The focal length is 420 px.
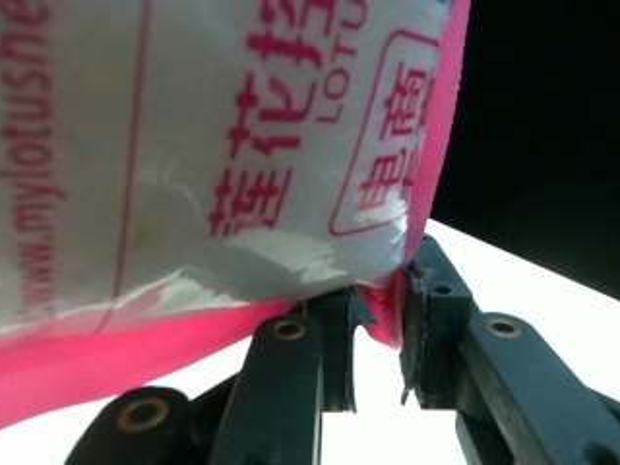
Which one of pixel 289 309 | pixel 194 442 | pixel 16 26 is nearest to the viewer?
pixel 16 26

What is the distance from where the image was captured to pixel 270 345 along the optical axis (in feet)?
0.223

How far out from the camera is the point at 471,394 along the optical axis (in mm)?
72

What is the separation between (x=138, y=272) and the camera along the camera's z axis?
0.060 m

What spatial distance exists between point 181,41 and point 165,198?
0.76 inches

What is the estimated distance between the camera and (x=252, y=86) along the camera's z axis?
50 mm

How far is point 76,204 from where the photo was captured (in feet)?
0.164

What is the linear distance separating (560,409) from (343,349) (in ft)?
0.127

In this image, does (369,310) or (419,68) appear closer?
(419,68)

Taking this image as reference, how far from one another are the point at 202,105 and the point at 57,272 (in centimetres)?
2.8

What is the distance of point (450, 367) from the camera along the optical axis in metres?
0.078

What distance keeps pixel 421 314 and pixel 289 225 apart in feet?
0.100

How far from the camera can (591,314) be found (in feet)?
0.772

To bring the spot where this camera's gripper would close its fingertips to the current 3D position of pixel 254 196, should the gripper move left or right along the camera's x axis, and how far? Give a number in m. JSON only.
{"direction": "left", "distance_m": 0.025}

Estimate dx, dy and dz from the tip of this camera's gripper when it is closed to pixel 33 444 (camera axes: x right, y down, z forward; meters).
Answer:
(-0.104, 0.061, 0.025)

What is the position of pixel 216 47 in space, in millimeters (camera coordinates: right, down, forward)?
(-10, -20, 46)

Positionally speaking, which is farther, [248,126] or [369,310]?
[369,310]

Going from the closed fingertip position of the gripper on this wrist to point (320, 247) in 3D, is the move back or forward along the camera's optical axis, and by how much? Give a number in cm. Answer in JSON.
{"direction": "back", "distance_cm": 3.9}

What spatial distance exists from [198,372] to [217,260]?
0.130 metres

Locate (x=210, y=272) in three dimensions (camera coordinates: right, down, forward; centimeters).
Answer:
(-1.5, 0.6, 6.6)

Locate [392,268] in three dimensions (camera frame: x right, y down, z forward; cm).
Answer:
(1.7, 0.7, 8.6)

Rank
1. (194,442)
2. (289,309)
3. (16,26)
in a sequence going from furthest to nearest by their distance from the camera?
(289,309), (194,442), (16,26)

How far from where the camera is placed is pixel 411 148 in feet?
0.231

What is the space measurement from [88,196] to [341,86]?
0.034 m

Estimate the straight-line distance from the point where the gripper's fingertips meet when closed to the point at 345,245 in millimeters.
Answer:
38

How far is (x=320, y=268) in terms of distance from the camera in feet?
0.250
